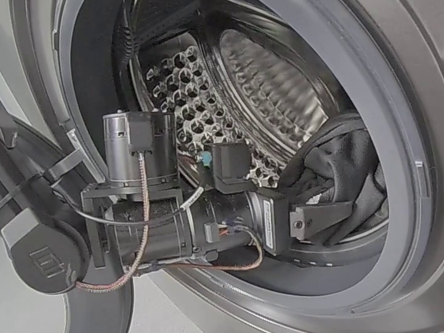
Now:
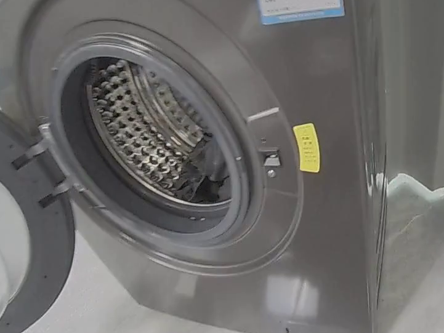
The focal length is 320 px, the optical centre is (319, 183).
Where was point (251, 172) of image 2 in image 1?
[441, 193]
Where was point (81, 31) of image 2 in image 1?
out of view
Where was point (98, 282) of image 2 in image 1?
[181, 317]
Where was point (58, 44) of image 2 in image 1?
out of view
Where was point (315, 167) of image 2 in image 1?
out of view
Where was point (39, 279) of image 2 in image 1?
out of view
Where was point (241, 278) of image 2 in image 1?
out of view
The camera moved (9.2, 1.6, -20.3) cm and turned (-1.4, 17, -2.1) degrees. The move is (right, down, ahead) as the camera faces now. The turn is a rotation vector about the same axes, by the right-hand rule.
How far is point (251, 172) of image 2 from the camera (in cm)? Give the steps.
In image 1: (441, 193)
Lens distortion: too large to triangulate
Depth ≈ 36.2 cm
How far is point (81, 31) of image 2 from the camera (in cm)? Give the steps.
In image 1: out of view, so can't triangulate
Depth ≈ 28.7 cm
